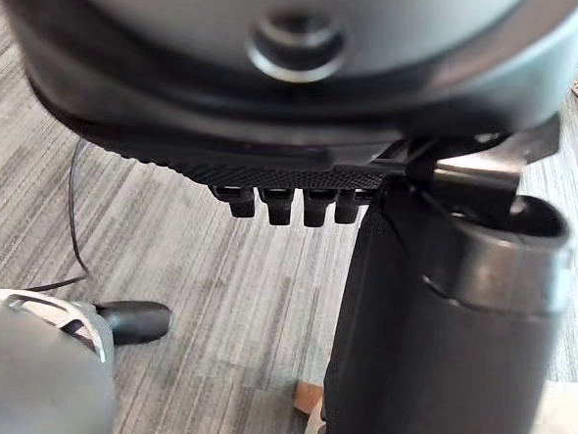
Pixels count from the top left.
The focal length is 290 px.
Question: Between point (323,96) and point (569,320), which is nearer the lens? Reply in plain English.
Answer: Point (323,96).

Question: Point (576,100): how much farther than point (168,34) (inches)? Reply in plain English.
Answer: 48.3 inches farther.

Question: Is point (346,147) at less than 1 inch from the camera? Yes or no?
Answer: no

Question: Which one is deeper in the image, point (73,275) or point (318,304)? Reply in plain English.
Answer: The more distant is point (318,304).

